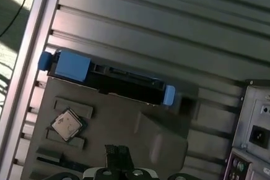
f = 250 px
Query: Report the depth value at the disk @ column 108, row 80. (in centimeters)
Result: 21.0 cm
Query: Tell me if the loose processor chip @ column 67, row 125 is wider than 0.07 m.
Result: no
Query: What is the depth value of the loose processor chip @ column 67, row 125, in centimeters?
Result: 34.2 cm
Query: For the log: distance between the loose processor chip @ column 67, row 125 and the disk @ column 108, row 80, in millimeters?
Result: 160 mm
